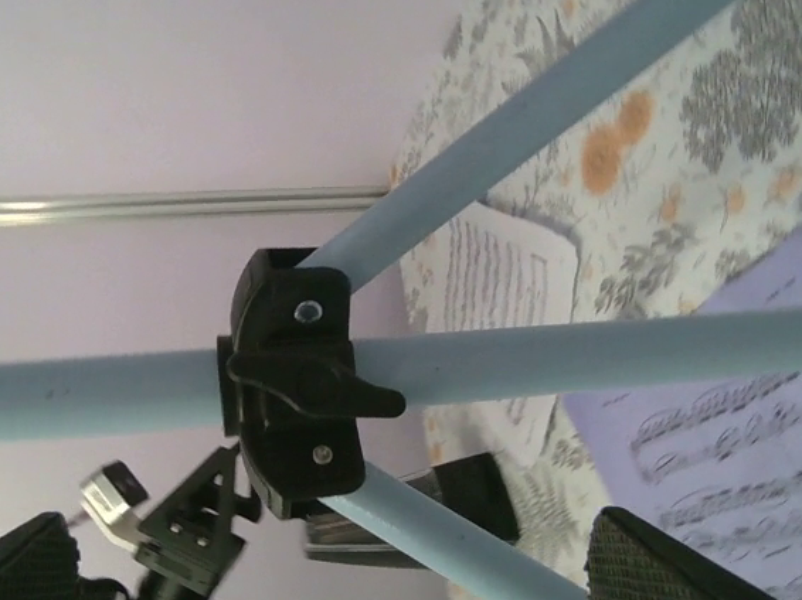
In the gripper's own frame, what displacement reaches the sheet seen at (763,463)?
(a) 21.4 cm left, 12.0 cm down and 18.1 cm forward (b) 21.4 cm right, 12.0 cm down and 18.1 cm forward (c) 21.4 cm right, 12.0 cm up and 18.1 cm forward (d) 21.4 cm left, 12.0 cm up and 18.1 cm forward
b

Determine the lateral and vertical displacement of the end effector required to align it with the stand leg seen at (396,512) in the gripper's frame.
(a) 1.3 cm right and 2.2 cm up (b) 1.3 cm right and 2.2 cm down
b

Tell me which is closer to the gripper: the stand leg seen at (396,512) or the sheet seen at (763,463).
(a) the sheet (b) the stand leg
b

